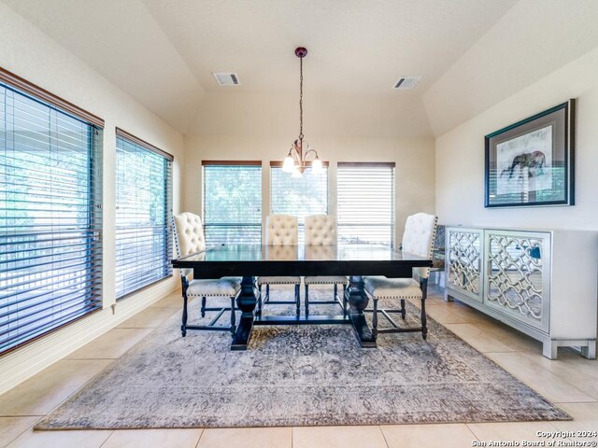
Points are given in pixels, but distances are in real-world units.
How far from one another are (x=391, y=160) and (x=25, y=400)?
4.79 m

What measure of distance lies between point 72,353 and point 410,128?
499 centimetres

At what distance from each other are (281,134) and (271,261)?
2887 millimetres

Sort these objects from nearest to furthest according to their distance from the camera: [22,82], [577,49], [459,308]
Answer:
[22,82] → [577,49] → [459,308]

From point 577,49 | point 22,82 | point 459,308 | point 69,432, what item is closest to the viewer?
point 69,432

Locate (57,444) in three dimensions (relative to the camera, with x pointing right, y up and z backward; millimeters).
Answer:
(-1191, -1090, -1271)

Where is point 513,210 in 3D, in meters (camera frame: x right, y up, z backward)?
(2.42, 0.15, -2.91)

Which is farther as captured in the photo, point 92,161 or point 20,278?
point 92,161

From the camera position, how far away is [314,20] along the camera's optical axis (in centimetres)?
237

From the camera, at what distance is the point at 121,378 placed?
177 cm

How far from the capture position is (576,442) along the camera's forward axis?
1.28 meters

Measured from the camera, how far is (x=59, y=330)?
6.71 feet

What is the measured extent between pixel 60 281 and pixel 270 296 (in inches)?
87.2

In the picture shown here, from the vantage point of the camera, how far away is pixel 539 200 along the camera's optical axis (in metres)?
2.56

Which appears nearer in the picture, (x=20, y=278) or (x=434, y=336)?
(x=20, y=278)

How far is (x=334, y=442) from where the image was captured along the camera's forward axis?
4.20 feet

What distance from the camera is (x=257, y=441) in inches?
50.9

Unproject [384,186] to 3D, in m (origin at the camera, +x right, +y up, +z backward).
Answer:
(1.47, 0.65, -4.42)

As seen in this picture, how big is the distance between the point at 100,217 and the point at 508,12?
13.7 feet

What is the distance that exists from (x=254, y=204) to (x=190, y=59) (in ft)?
6.98

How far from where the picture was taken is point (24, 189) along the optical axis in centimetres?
182

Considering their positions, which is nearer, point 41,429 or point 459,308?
point 41,429

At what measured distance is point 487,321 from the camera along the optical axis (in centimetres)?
277
